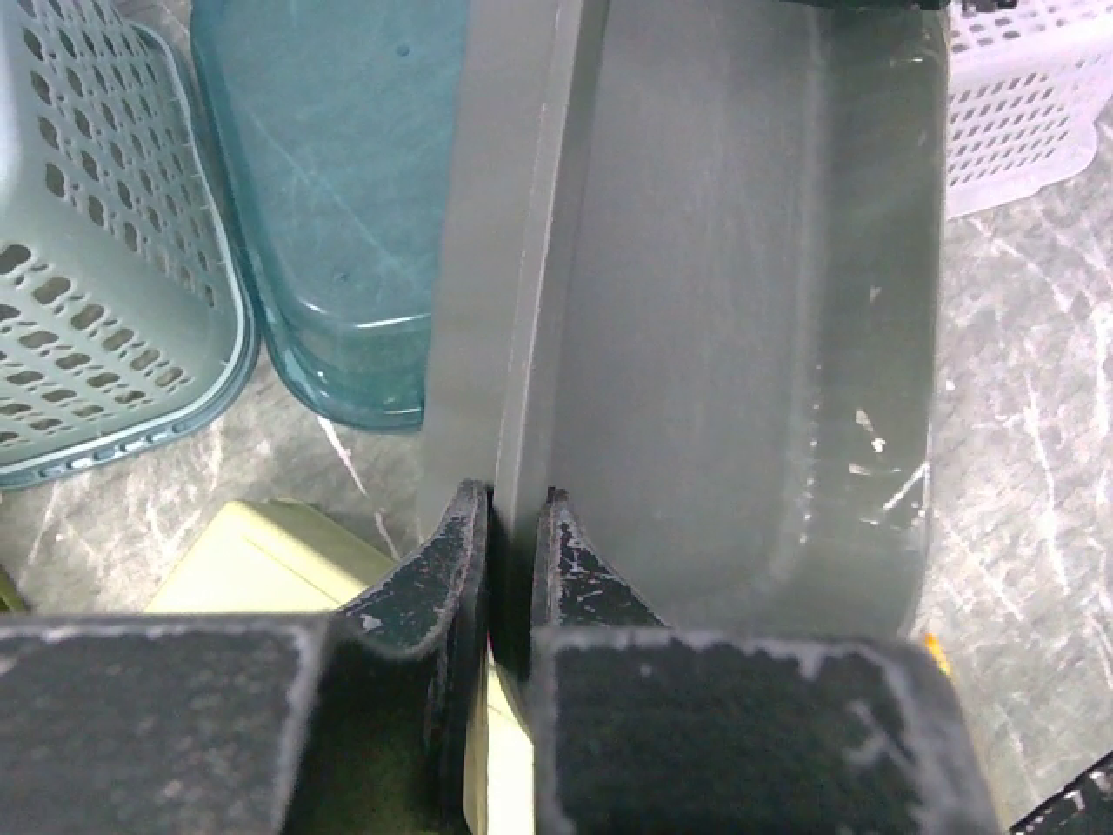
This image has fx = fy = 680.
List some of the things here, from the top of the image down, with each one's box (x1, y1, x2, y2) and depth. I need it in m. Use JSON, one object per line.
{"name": "white plastic basket", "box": [946, 0, 1113, 217], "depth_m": 0.406}
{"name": "teal plastic tray", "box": [191, 0, 468, 430], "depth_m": 0.444}
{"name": "yellow plastic container", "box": [146, 501, 395, 612], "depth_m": 0.294}

